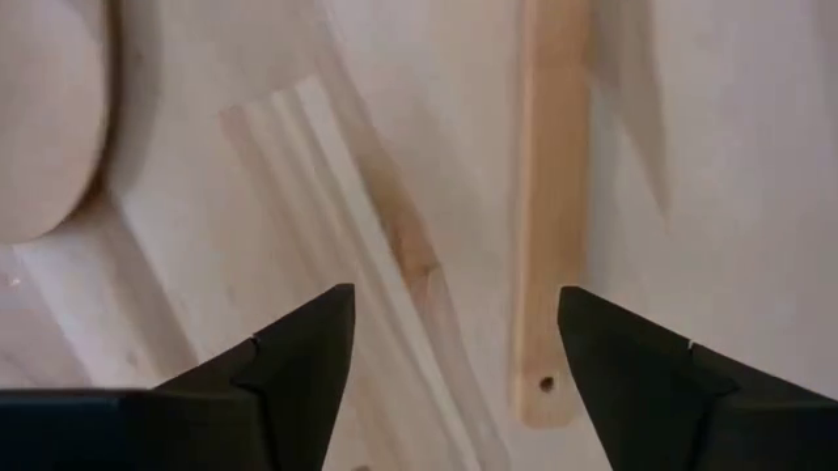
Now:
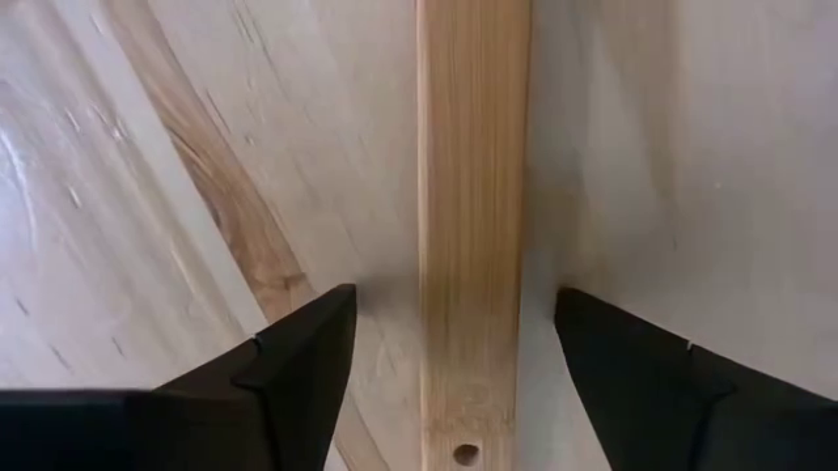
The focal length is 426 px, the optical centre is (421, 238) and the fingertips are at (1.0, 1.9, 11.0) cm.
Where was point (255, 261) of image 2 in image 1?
[406, 255]
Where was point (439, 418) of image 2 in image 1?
[530, 357]
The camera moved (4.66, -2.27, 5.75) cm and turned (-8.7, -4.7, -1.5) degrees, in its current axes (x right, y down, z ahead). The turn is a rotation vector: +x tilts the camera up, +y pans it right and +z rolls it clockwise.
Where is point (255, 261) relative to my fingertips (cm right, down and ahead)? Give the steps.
Match in image 1: (406, 255)
Lens distortion: small
With the camera's turn undone = (406, 255) rotated by (8.7, 4.7, 1.5) degrees = (441, 190)
Shift in x = 441 − 255 = 186 px
Pixels from centre = 441 − 421 = 20 px
Depth = (focal length × move right − pixels from centre × move ahead) ÷ shift = (426 × 4.66 − 20 × 5.75) ÷ 186 = (1985.16 − 115) ÷ 186 = 1870.16 ÷ 186 = 10.1 cm
Right of the camera = (x − centre x) × depth ÷ focal length = (255 − 421) × 10.1 ÷ 426 = -3.9 cm
Down from the camera = (y − centre y) × depth ÷ focal length = (261 − 238) × 10.1 ÷ 426 = 0.5 cm
From the fingertips = (right, down, depth) − fingertips = (-3.9, 0.5, 10.1) − (1.0, 1.9, 11.0) = (-4.9, -1.4, -0.9) cm
Would the fingertips close on that exact spot? maybe
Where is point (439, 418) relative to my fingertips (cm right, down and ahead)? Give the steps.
Match in image 1: (530, 357)
Lens distortion: small
With the camera's turn undone = (530, 357) rotated by (8.7, 4.7, 1.5) degrees = (562, 295)
Shift in x = 562 − 439 = 123 px
Pixels from centre = 562 − 421 = 141 px
Depth = (focal length × move right − pixels from centre × move ahead) ÷ shift = (426 × 4.66 − 141 × 5.75) ÷ 123 = (1985.16 − 810.75) ÷ 123 = 1174.41 ÷ 123 = 9.5 cm
Right of the camera = (x − centre x) × depth ÷ focal length = (439 − 421) × 9.5 ÷ 426 = 0.4 cm
Down from the camera = (y − centre y) × depth ÷ focal length = (418 − 238) × 9.5 ÷ 426 = 4.0 cm
From the fingertips = (right, down, depth) − fingertips = (0.4, 4.0, 9.5) − (1.0, 1.9, 11.0) = (-0.6, 2.1, -1.5) cm
Would the fingertips close on that exact spot? maybe
